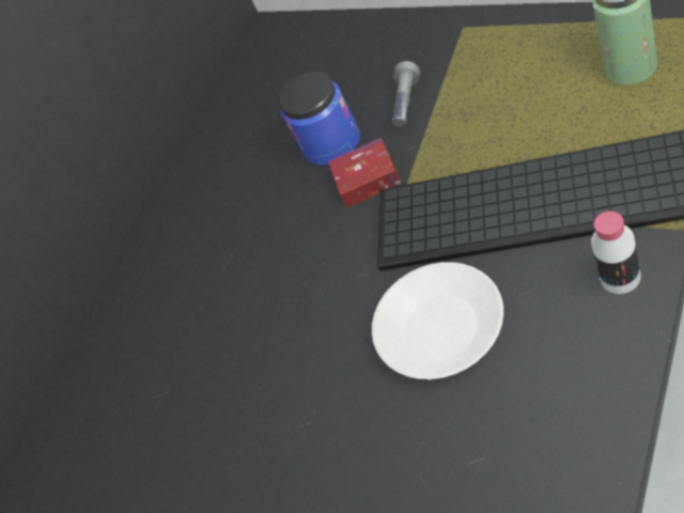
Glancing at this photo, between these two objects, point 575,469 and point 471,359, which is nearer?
point 575,469

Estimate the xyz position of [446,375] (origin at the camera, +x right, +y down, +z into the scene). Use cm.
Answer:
(11.7, 13.4, 104.9)

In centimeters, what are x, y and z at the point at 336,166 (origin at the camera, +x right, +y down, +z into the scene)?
(-0.8, -12.5, 129.7)

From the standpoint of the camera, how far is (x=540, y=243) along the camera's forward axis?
1.13 m

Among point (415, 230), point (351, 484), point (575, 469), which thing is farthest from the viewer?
point (415, 230)

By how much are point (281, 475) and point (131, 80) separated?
64.2 cm

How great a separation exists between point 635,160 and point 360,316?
389mm

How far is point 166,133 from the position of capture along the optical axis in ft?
4.80

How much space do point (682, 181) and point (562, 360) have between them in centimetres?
26.6

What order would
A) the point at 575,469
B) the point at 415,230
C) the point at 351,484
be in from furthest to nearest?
the point at 415,230
the point at 351,484
the point at 575,469

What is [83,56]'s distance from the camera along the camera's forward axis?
4.245ft

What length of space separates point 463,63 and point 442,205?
279mm

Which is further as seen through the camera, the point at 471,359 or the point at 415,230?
the point at 415,230

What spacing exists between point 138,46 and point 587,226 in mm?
711

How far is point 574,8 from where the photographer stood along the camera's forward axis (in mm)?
1358

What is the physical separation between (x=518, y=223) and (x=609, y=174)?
0.13 m

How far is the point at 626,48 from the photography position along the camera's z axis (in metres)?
1.18

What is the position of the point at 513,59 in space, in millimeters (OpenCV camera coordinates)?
(247, -284, 1339)

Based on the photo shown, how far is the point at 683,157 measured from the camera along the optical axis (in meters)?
1.12

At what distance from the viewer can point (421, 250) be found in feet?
3.85

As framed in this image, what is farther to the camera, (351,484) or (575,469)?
(351,484)

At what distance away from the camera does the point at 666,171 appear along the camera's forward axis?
3.661 ft

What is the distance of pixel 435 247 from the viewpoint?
3.835ft
